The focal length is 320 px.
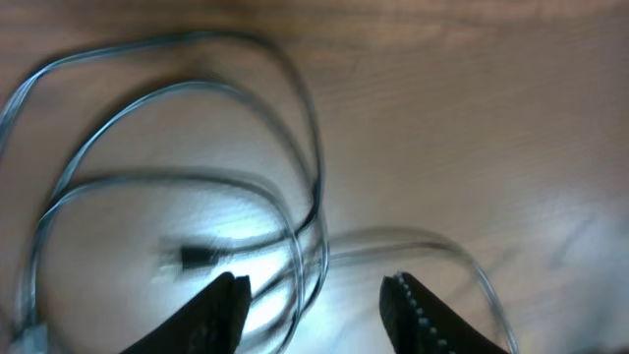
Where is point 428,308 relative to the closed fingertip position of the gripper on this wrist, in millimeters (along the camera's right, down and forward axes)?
(26, -5, -25)

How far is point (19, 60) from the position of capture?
15.1 cm

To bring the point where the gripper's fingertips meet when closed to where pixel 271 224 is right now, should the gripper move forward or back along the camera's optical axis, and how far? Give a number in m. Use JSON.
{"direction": "forward", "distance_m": 0.114}

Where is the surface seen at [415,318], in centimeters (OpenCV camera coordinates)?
(2.1, 3.0, 6.8)

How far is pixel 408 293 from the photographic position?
0.253ft

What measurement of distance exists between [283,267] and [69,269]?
0.12 metres

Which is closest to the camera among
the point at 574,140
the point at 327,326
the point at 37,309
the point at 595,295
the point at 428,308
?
the point at 428,308

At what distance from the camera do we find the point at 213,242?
0.658ft

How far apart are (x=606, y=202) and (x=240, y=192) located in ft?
1.11

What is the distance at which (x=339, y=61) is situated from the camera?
7.65 inches

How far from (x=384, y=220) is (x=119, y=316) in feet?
0.60

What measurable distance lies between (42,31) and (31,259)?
119mm

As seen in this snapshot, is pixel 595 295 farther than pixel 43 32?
Yes

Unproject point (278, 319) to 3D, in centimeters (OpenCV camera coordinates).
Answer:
(-2.7, 10.2, 22.8)

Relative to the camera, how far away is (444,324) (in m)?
0.06

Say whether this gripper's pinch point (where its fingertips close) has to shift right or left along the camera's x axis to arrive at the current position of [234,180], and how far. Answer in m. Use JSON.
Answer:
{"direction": "left", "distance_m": 0.049}

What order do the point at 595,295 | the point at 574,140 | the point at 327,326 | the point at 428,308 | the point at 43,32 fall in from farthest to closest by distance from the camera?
the point at 595,295 > the point at 574,140 > the point at 327,326 > the point at 43,32 > the point at 428,308

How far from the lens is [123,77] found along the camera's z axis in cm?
16.4

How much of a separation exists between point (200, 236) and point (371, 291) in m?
0.13

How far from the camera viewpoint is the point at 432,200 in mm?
241

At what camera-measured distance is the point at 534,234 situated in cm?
28.2

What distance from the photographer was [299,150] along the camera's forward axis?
0.661 feet

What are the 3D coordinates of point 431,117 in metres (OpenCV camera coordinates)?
(0.080, -0.042, 0.223)

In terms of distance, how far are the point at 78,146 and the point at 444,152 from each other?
0.23 meters

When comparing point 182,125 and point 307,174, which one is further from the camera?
point 307,174

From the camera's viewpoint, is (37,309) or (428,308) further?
(37,309)

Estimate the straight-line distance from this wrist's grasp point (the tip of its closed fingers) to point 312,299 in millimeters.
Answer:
148
